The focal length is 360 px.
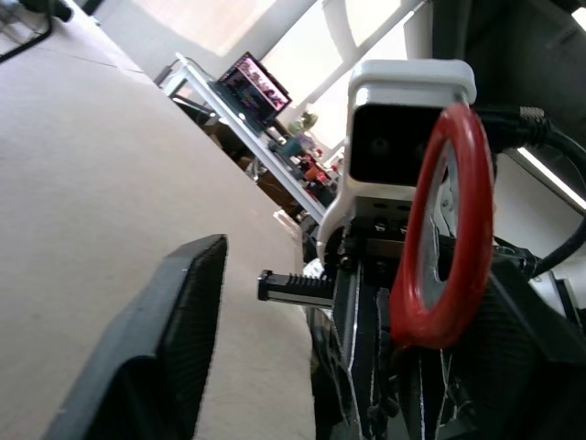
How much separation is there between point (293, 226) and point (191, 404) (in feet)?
1.85

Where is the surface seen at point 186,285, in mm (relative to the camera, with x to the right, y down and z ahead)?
(-21, 13, 71)

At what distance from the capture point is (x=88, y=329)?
0.17 m

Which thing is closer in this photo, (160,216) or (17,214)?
(17,214)

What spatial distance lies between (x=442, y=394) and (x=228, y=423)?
0.507ft

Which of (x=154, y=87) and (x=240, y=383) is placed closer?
(x=240, y=383)

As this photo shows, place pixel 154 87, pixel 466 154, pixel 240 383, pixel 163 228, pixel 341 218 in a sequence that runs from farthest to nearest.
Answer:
1. pixel 154 87
2. pixel 163 228
3. pixel 240 383
4. pixel 341 218
5. pixel 466 154

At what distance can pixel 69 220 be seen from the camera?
0.21m

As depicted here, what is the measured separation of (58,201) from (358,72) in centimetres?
19.5

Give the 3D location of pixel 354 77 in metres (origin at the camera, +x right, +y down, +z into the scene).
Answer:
(0.022, -0.052, 0.129)

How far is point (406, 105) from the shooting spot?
0.12 meters

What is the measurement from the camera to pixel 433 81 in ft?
0.39

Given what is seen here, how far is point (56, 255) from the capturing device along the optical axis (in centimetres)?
18.9

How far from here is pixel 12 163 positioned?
211 millimetres

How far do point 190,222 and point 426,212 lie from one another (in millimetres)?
272

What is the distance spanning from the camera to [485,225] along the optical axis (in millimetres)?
60

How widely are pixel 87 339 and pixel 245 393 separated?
0.329ft

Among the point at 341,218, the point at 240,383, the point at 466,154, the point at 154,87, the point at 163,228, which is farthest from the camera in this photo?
the point at 154,87

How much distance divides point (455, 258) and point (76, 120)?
13.08 inches

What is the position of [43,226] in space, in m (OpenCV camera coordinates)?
(-0.137, 0.002, 0.196)

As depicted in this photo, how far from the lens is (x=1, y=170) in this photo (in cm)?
20.1

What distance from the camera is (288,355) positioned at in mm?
300
